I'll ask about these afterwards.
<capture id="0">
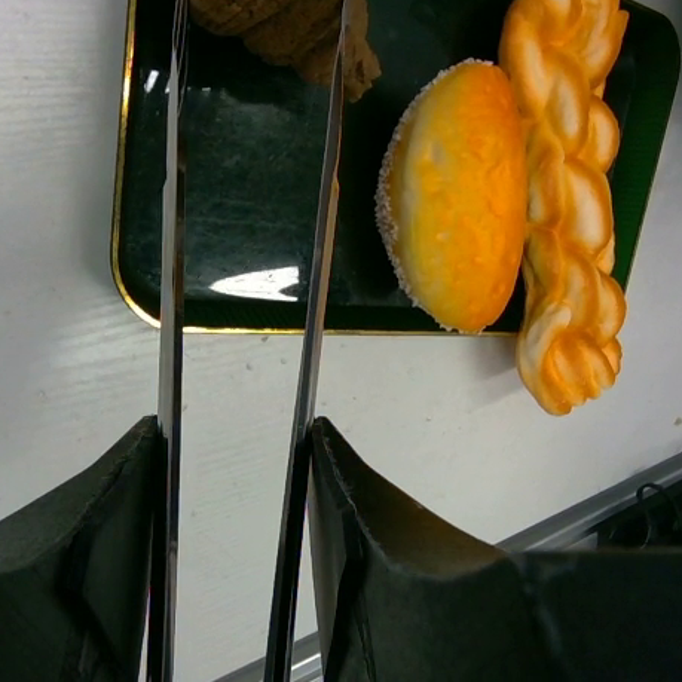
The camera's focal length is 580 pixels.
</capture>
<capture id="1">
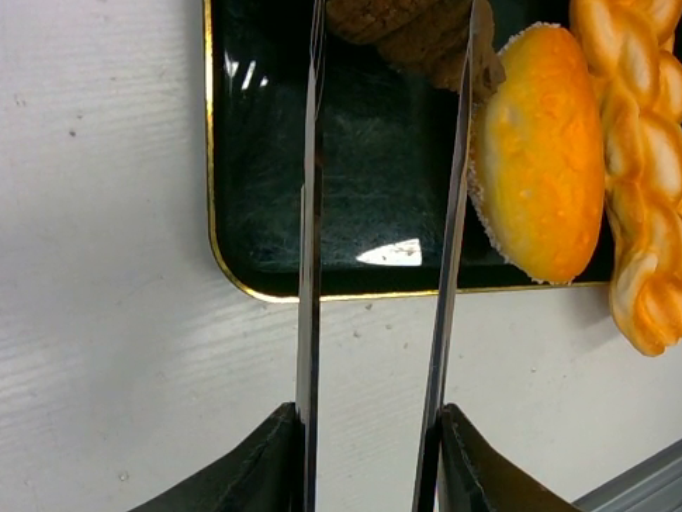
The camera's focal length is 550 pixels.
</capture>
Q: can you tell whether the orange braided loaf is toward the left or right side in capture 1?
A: right
